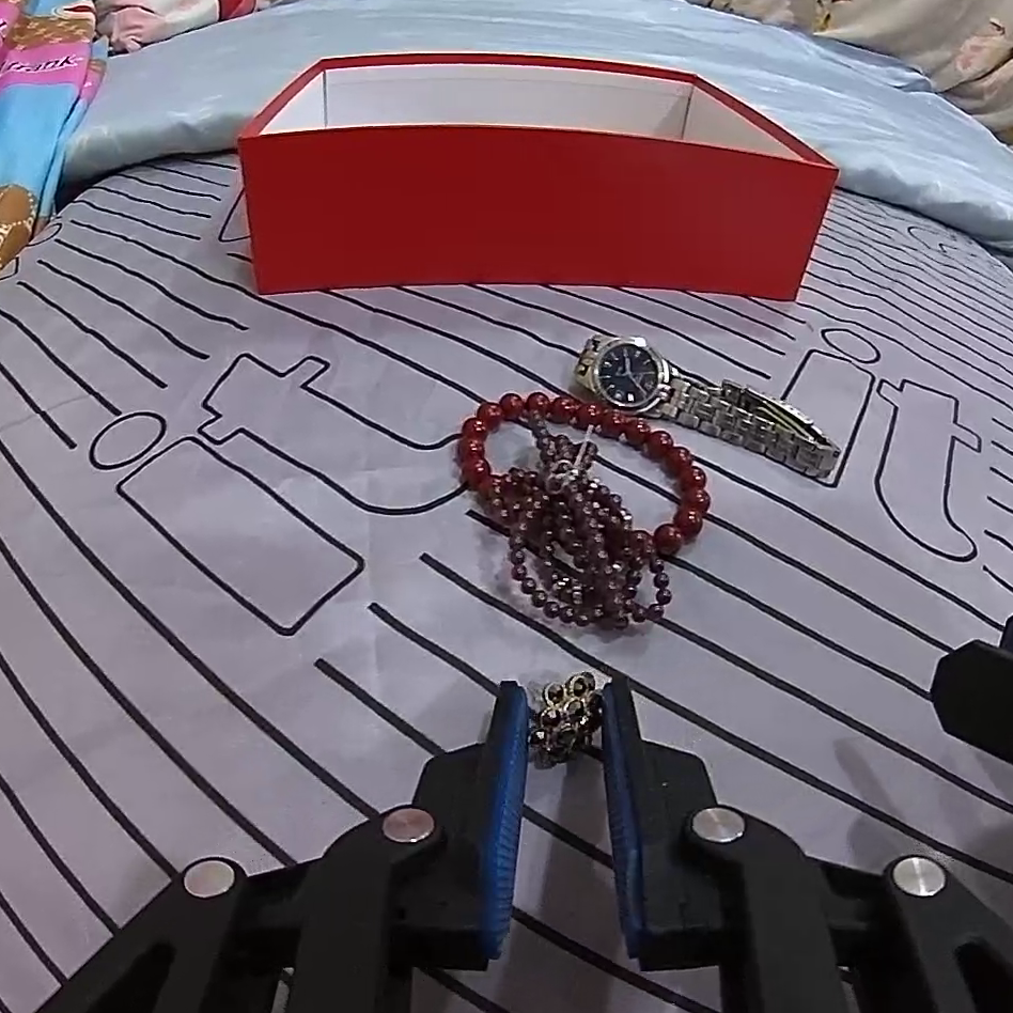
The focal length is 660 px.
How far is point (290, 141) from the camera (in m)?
0.18
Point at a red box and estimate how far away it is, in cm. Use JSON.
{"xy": [386, 169], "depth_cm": 19.9}
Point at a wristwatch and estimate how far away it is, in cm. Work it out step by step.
Pixel: (617, 372)
Endpoints: (581, 352), (835, 467)
Size in the image = sqrt((835 - 581)^2 + (467 - 352)^2) = 279 px
Real size: about 8.6 cm
Depth = focal length * real size / size in the image = 660 * 8.6 / 279 = 20.3 cm
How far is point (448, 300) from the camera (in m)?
0.23
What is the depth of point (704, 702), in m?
0.14
